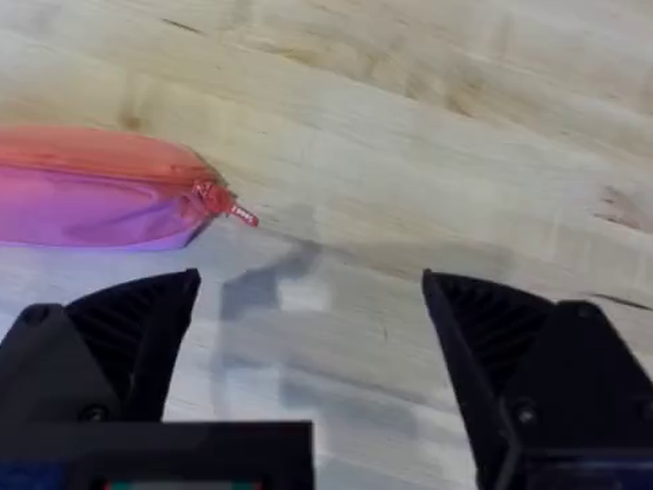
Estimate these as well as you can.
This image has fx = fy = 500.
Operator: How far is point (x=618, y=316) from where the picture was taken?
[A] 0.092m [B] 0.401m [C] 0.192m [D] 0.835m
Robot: B
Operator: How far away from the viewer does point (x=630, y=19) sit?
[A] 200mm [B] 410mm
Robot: B
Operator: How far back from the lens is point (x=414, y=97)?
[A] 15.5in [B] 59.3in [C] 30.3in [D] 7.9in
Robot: A
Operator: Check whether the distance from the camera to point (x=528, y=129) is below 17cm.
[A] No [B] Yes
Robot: A
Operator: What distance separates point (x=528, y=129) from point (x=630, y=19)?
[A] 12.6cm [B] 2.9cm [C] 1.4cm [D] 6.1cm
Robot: A
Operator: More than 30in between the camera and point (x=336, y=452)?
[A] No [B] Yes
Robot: A
